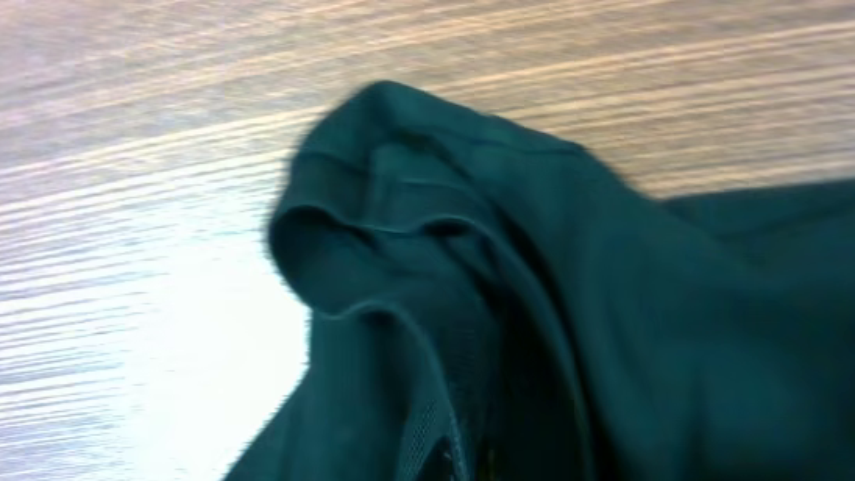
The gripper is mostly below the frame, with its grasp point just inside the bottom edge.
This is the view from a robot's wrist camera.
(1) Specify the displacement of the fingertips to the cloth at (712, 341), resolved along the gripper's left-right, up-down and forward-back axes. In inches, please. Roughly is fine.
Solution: Travel 2 inches to the right, 0 inches up and 1 inch forward.
